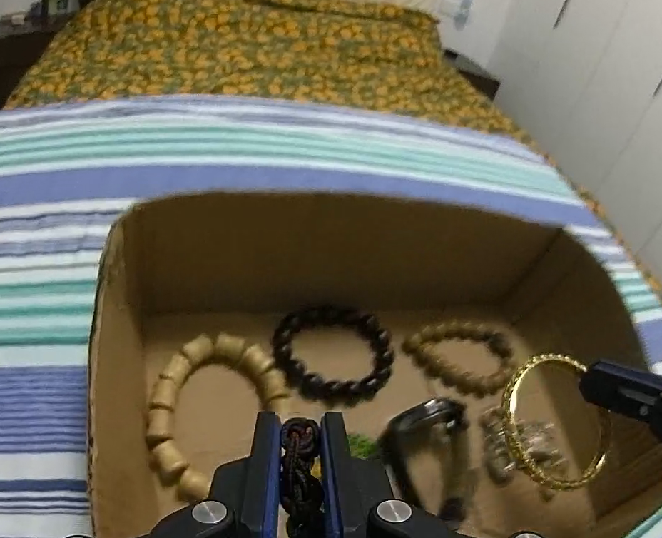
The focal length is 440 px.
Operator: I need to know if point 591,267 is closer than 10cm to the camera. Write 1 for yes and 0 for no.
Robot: 0
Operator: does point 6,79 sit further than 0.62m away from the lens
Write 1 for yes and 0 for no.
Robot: 1
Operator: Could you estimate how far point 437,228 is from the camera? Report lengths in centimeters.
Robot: Roughly 25.3cm
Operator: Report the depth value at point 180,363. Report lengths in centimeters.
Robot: Roughly 21.7cm
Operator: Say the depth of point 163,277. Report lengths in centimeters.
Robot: Roughly 21.8cm
